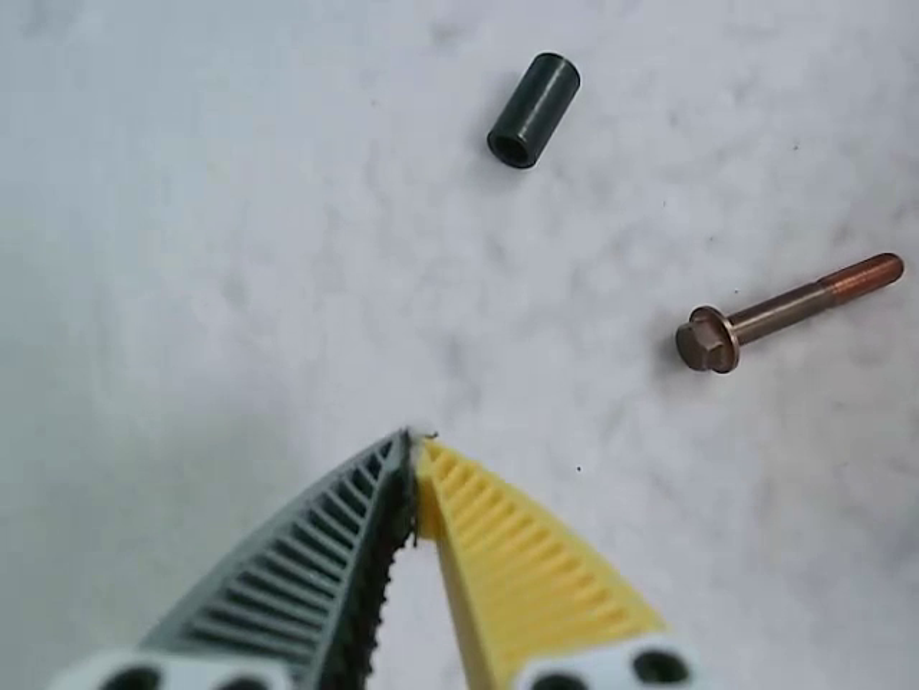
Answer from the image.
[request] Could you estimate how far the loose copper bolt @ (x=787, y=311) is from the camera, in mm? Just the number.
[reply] 175
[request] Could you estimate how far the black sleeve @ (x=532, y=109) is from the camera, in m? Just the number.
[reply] 0.189
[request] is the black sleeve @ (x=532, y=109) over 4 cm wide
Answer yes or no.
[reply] no
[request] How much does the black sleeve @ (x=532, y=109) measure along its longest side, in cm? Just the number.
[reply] 3.5
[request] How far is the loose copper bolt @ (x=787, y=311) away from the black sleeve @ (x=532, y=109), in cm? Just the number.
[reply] 9.0
